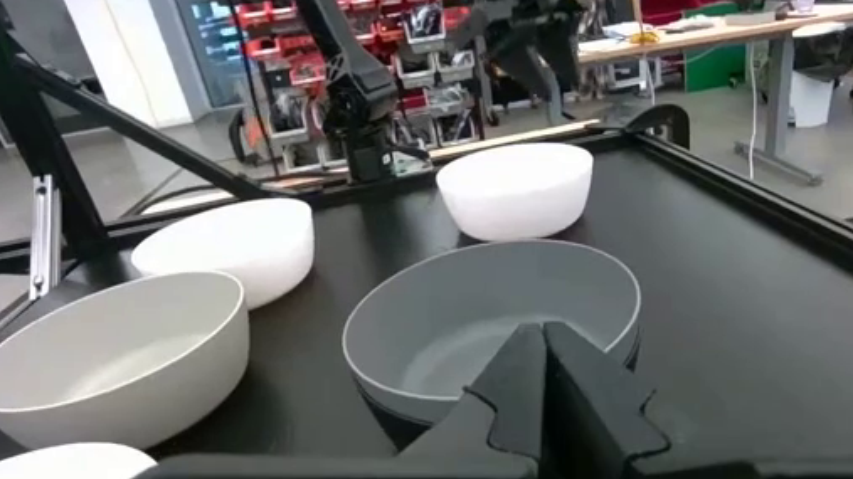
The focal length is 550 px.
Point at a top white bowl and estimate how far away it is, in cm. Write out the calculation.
Location: (542, 195)
Edges: (443, 199), (589, 185)
Span in the image = sqrt((589 - 443)**2 + (199 - 185)**2) = 147 px
Real span ~ 14.3 cm
Distance from the camera = focal length * real span / span in the image = 550 * 14.3 / 147 = 53.5 cm
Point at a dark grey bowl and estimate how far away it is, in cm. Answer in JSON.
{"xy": [434, 321], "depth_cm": 36.3}
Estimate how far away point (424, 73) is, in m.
2.165
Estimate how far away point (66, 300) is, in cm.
56.2
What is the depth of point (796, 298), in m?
0.383
